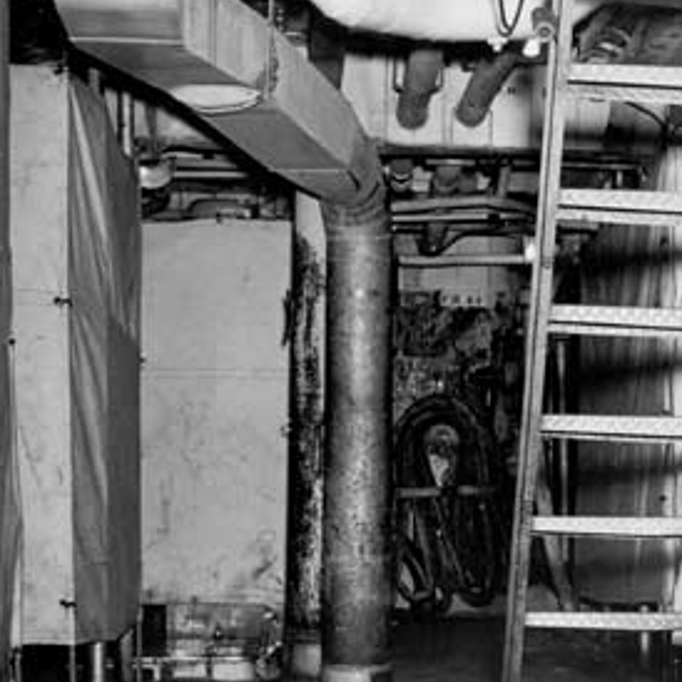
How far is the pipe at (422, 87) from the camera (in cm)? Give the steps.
Opposite edges: (427, 45), (411, 131)
Physical span ≈ 35.8 cm
Span in pixels = √((427 − 411)² + (131 − 45)²) = 87 px
Focal length ≈ 1230 px
Depth = focal length × physical span ÷ span in pixels = 1230 × 35.8 ÷ 87 = 506.1 cm
